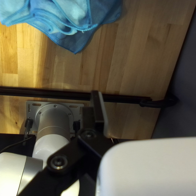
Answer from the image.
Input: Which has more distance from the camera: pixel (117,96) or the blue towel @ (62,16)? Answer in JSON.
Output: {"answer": "pixel (117,96)"}
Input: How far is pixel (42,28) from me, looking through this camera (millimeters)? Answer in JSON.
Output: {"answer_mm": 483}
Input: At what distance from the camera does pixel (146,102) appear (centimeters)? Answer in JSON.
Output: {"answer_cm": 62.3}
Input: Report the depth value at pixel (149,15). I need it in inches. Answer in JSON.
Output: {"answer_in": 21.9}
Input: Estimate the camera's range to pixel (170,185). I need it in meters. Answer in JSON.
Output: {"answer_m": 0.064}
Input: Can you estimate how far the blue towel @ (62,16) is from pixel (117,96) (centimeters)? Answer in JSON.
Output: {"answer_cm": 29.2}
